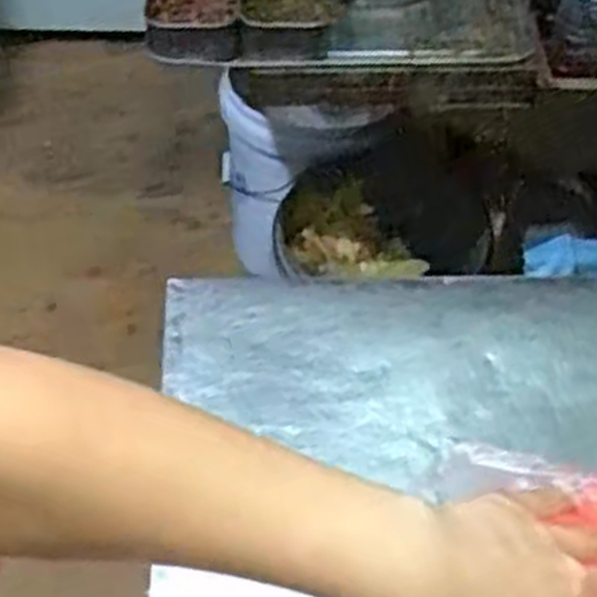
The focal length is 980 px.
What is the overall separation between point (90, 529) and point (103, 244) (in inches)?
66.23

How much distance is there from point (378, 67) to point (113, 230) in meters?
1.003

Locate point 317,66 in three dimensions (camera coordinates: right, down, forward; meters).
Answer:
(0.022, -0.271, 1.129)

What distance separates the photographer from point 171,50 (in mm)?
1131

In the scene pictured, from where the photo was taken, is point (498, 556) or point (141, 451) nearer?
point (141, 451)

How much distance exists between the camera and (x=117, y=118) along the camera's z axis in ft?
7.234

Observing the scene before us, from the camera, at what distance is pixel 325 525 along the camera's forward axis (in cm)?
38.9

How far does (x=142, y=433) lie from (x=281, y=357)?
41.6 centimetres

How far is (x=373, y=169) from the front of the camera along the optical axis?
5.081ft

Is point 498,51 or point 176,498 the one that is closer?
point 176,498

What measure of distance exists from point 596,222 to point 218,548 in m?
1.155

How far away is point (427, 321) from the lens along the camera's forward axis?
794 millimetres

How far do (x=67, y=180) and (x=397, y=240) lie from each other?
837 millimetres

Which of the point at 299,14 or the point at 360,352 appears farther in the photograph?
the point at 299,14

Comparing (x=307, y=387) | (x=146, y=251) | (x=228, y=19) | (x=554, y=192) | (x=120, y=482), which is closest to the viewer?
(x=120, y=482)

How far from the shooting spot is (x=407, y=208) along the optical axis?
1.512 m

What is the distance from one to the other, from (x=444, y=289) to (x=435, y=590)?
17.38 inches

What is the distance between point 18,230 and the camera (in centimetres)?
199.5

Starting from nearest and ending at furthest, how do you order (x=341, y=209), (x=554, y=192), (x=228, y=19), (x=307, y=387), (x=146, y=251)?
(x=307, y=387), (x=228, y=19), (x=554, y=192), (x=341, y=209), (x=146, y=251)

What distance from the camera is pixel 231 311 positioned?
2.622 feet

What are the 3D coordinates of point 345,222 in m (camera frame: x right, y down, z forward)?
(0.076, -0.124, 1.586)

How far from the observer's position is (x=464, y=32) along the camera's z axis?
3.703 ft

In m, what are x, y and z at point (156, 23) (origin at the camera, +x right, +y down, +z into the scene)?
(-0.164, -0.317, 1.108)
